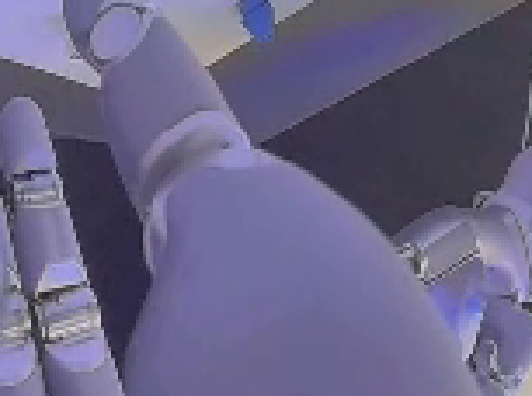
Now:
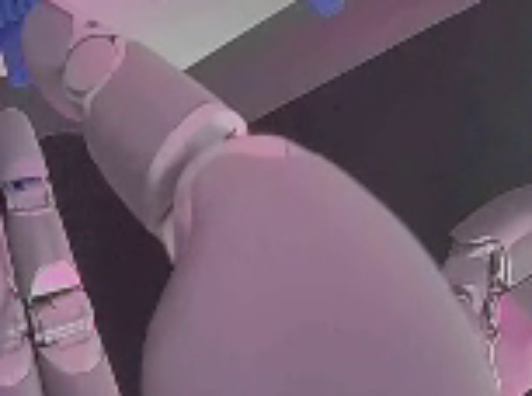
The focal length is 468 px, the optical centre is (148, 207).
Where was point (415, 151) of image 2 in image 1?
[371, 185]
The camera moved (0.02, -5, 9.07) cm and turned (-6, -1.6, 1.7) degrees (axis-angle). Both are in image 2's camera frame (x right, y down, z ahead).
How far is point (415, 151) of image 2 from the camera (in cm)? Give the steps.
In image 1: (371, 185)
Lens distortion: too large to triangulate
Depth by eye: about 61.1 cm
